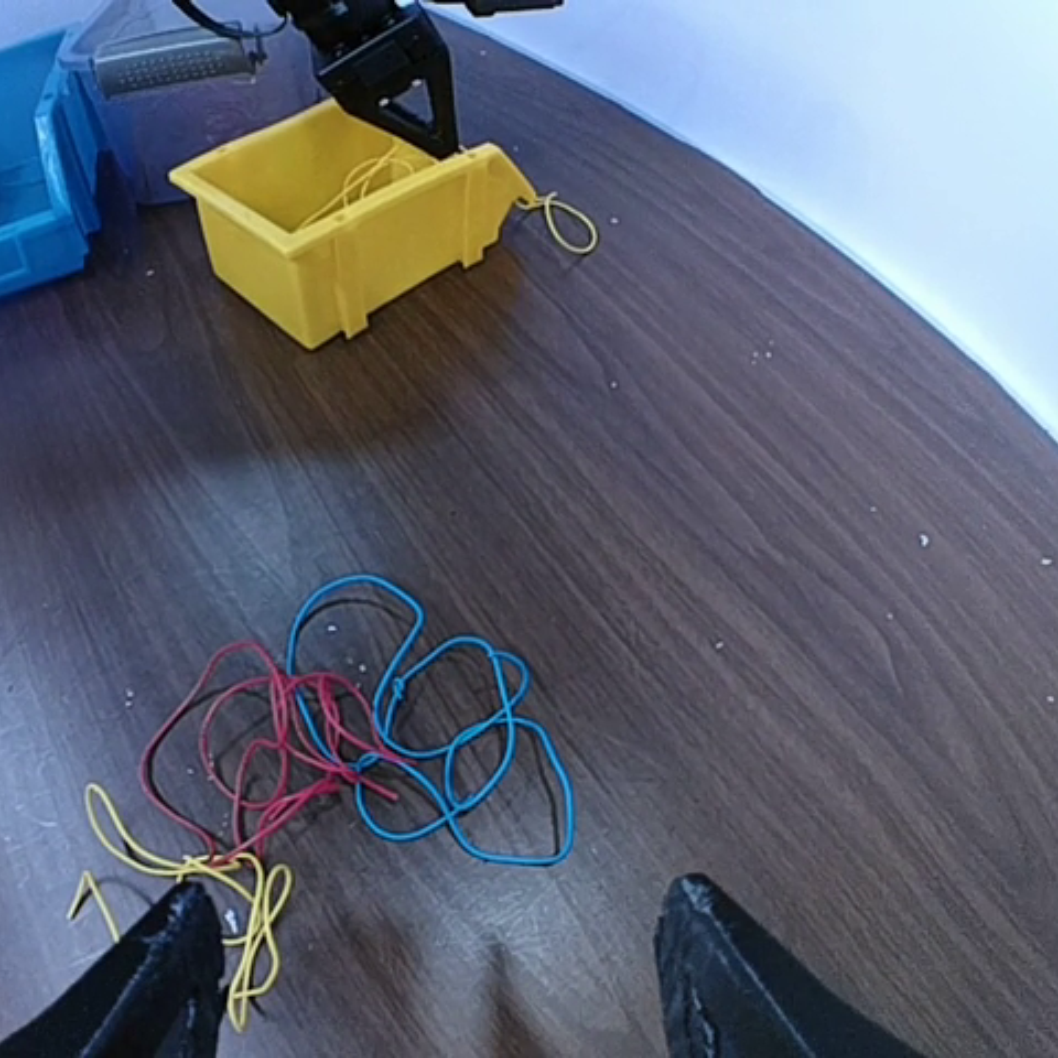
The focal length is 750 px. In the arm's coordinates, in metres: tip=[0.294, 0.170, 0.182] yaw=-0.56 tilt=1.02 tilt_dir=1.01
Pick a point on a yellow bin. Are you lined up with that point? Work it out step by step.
Yellow bin: pixel (318, 254)
Where the gripper would land if lowered vertically: (441, 958)
Offset right in the picture ≈ -0.055 m
Offset up in the picture ≈ 0.290 m
Picture right, in the arm's axes = (cos(yaw), sin(yaw)) = (cos(-0.56), sin(-0.56)) = (0.847, -0.531)
Picture up, in the arm's axes = (-sin(yaw), cos(yaw)) = (0.531, 0.847)
Move = offset right × picture right + offset up × picture up = -0.055 × (0.847, -0.531) + 0.290 × (0.531, 0.847) = (0.107, 0.275) m
Target = tip + move = (0.294, 0.170) + (0.107, 0.275) = (0.401, 0.445) m
Length of the move = √(0.107² + 0.275²) = 0.295 m
Lined up (within 0.02 m)? 0.295 ≥ 0.02, so no
